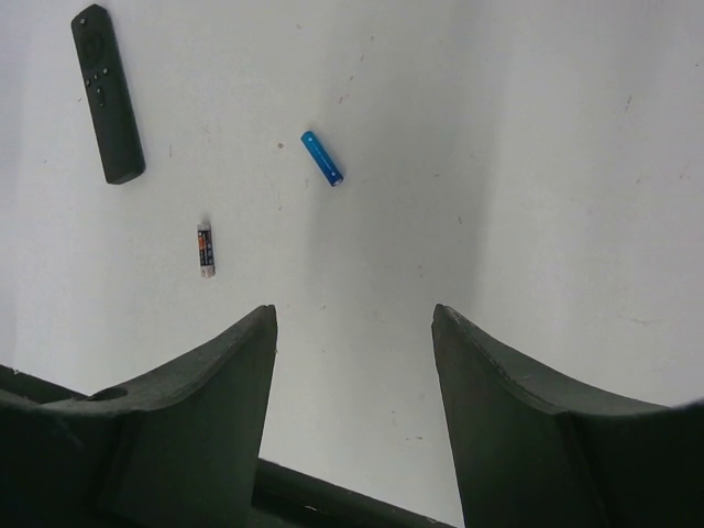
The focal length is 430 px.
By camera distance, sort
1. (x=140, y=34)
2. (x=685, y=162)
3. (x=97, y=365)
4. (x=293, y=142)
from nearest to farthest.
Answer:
(x=685, y=162) → (x=293, y=142) → (x=140, y=34) → (x=97, y=365)

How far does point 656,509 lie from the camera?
0.044m

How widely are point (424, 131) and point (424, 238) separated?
0.071 meters

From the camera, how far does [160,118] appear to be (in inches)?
14.20

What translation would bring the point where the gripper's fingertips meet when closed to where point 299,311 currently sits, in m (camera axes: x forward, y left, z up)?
(0.178, 0.042, -0.017)

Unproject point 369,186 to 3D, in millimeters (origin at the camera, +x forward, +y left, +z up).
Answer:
(303, -9, 57)

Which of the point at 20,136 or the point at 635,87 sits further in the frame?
the point at 20,136

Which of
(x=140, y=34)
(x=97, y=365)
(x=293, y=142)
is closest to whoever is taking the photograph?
(x=293, y=142)

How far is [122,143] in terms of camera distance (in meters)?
0.359

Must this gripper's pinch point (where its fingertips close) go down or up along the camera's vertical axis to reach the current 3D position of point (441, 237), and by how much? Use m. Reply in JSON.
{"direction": "up", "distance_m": 0.037}

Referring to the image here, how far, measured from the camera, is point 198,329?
14.17 inches

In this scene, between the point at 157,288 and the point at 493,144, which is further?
the point at 157,288

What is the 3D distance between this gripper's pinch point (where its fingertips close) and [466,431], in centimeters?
5.7

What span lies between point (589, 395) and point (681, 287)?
22.1 cm

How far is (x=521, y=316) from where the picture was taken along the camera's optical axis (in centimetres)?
27.4

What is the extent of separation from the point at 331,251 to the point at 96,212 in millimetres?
237

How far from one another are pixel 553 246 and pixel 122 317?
1.185 ft

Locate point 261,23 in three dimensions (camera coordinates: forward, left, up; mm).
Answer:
(324, 73, 185)

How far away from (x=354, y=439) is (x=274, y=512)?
99 millimetres

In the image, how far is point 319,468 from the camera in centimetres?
33.0

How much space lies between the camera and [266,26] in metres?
0.323

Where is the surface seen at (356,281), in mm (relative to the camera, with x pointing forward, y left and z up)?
(310, 0, -10)

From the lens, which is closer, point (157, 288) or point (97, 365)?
point (157, 288)

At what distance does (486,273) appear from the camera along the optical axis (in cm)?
28.0

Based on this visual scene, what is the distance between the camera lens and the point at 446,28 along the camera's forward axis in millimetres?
279

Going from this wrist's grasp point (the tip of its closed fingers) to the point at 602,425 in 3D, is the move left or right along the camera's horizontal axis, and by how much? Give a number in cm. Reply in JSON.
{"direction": "right", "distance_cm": 2.8}

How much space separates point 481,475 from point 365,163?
24.2cm
